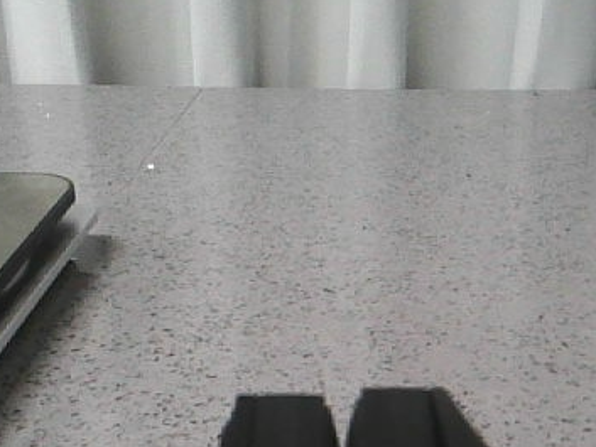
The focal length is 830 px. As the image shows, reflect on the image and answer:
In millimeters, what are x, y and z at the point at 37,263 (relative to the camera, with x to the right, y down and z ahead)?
(-105, 16, 342)

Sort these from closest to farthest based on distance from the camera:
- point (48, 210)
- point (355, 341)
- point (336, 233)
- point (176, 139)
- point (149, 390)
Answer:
point (149, 390), point (355, 341), point (48, 210), point (336, 233), point (176, 139)

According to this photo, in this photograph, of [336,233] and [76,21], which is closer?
[336,233]

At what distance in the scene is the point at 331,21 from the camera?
70.3 centimetres

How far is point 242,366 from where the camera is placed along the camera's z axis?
12.29 inches

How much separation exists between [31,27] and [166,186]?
30.1 centimetres

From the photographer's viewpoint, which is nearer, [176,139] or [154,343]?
[154,343]

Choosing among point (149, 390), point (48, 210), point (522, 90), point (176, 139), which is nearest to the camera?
point (149, 390)

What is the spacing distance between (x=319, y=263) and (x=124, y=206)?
0.13m

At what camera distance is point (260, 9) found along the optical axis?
70.6 cm

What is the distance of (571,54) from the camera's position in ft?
2.26

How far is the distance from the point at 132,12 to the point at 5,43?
117 millimetres

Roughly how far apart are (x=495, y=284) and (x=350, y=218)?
0.10 meters

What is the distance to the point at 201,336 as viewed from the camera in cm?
33.2

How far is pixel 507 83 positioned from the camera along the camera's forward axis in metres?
0.71

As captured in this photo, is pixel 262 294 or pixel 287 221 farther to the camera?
pixel 287 221

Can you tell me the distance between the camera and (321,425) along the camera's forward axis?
0.328 feet

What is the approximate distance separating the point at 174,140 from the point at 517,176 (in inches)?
9.09

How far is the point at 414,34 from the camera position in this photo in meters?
0.70

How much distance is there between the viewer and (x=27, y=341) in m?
0.33

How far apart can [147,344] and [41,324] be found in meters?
0.05

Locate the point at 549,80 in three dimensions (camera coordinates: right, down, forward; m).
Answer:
(0.211, -0.121, 0.695)

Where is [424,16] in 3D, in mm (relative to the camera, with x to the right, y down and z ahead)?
(107, -175, 699)
